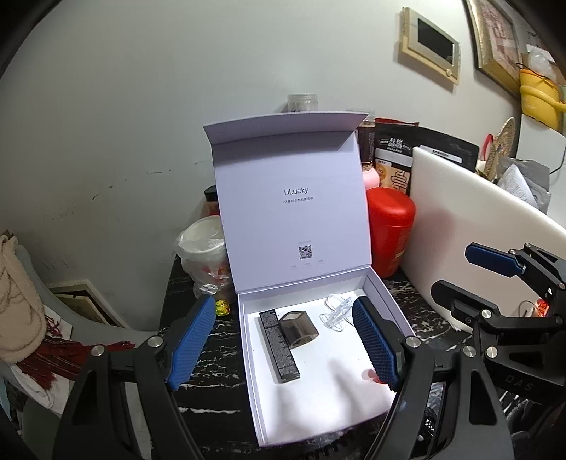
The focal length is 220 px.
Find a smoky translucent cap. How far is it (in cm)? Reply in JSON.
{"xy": [299, 328], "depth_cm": 28.0}
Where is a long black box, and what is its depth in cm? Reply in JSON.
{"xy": [279, 344], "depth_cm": 27.9}
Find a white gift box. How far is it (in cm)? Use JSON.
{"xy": [385, 296], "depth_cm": 29.8}
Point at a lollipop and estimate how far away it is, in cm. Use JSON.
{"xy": [221, 306], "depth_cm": 33.6}
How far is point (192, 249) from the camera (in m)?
0.293
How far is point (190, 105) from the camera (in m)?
0.342
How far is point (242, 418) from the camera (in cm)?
20.9
